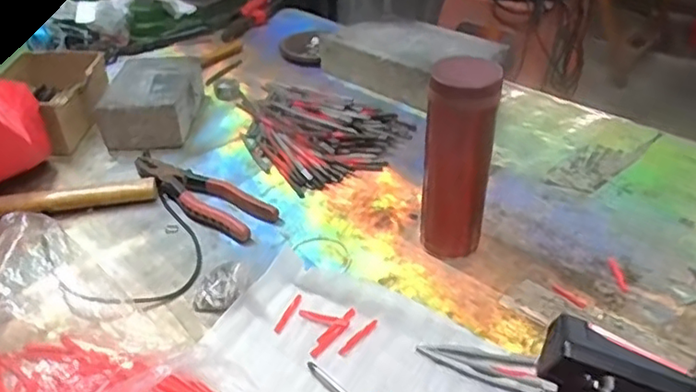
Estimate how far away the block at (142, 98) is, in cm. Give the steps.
Edges: (96, 105), (201, 105)
True span across the view: about 14.0 cm
Span in the image = 201 - 96 = 105 px
Focal length: about 620 px
Depth = focal length * true span / span in the image = 620 * 14.0 / 105 = 82.7 cm
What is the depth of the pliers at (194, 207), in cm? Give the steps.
Edges: (138, 157), (275, 223)
True span across the view: about 16.8 cm
Span in the image = sqrt((275 - 138)^2 + (223 - 157)^2) = 152 px
Depth = focal length * true span / span in the image = 620 * 16.8 / 152 = 68.5 cm
